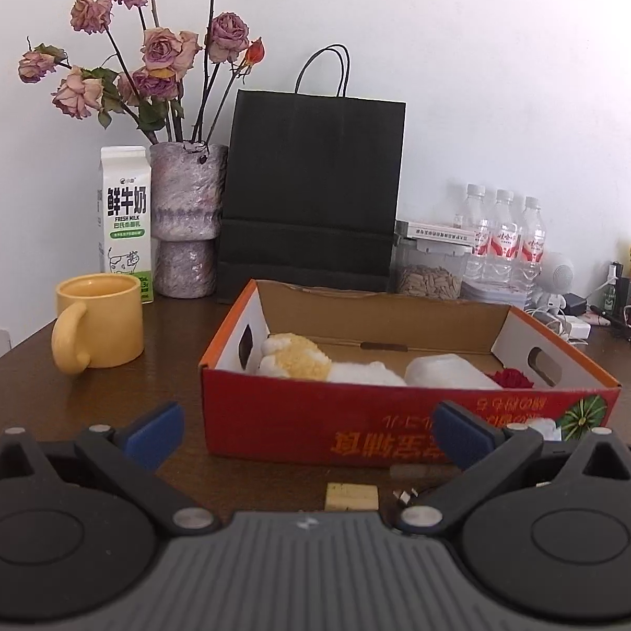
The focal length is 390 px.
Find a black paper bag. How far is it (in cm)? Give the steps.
Position in the image: (312, 165)
Opposite edges: (225, 192), (395, 209)
Size in pixels = √((395 − 225)² + (209 − 192)²) = 171 px
Physical size ≈ 24.7 cm
Depth = focal length × physical size ÷ size in pixels = 390 × 24.7 ÷ 171 = 56.3 cm
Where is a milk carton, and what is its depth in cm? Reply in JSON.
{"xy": [123, 205], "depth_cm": 48.3}
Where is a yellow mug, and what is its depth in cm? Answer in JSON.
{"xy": [97, 330], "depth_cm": 33.4}
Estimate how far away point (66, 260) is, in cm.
66.7
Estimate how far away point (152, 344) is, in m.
0.418
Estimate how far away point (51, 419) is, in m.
0.259
